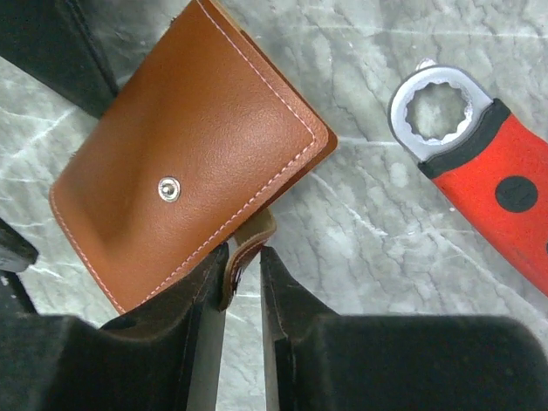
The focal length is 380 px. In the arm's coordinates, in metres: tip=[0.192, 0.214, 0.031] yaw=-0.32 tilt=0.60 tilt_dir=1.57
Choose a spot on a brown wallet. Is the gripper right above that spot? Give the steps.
Brown wallet: at (210, 136)
Where the gripper would land: (256, 232)
Error right in the picture ≈ -0.006 m
Error up in the picture ≈ 0.047 m
Picture right, in the arm's axes = (cos(yaw), sin(yaw)) = (cos(-0.32), sin(-0.32)) = (0.949, -0.315)
Picture up, in the arm's axes = (-sin(yaw), cos(yaw)) = (0.315, 0.949)
Move = error right · picture right + error up · picture up = -0.006 · (0.949, -0.315) + 0.047 · (0.315, 0.949) = (0.009, 0.046) m
New position = tip + move = (0.192, 0.214) + (0.009, 0.046) = (0.201, 0.260) m
Distance to move = √(0.009² + 0.046²) = 0.047 m
Lined up (within 0.02 m)? 0.047 ≥ 0.02, so no
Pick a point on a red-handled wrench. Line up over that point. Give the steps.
Red-handled wrench: at (542, 216)
Where the gripper would land: (256, 232)
Error right in the picture ≈ 0.105 m
Error up in the picture ≈ 0.020 m
Picture right, in the arm's axes = (cos(yaw), sin(yaw)) = (cos(-0.32), sin(-0.32)) = (0.949, -0.315)
Picture up, in the arm's axes = (-sin(yaw), cos(yaw)) = (0.315, 0.949)
Move = error right · picture right + error up · picture up = 0.105 · (0.949, -0.315) + 0.020 · (0.315, 0.949) = (0.106, -0.014) m
New position = tip + move = (0.192, 0.214) + (0.106, -0.014) = (0.298, 0.200) m
Distance to move = √(0.106² + (-0.014)²) = 0.107 m
Lined up before moving (within 0.02 m)? 0.107 ≥ 0.02, so no
